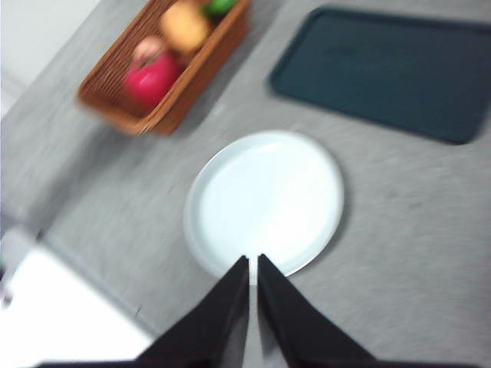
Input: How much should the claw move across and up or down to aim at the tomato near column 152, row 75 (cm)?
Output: Left: 14.2cm, up: 3.5cm
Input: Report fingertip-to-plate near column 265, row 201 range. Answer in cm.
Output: 28.4cm
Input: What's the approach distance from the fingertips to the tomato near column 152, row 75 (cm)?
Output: 41.6cm
